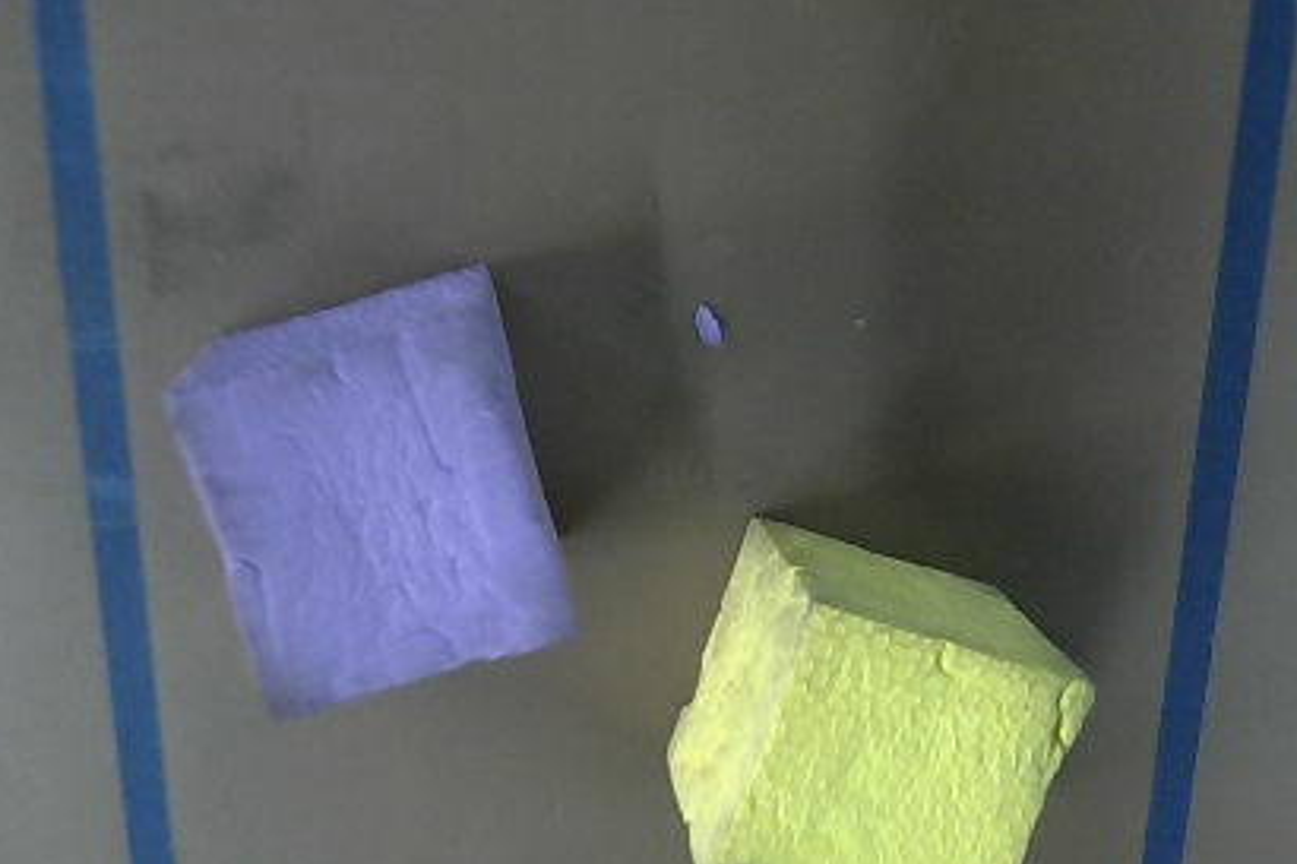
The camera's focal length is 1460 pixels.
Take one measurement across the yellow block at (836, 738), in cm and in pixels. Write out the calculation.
Physical size ≈ 7.5 cm
Opposite edges: (697, 689), (1037, 809)
Size in the image = √((1037 - 697)² + (809 - 689)²) = 361 px
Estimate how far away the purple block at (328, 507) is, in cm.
24.9
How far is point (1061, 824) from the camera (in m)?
0.347
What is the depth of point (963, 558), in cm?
32.3
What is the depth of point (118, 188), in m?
0.289
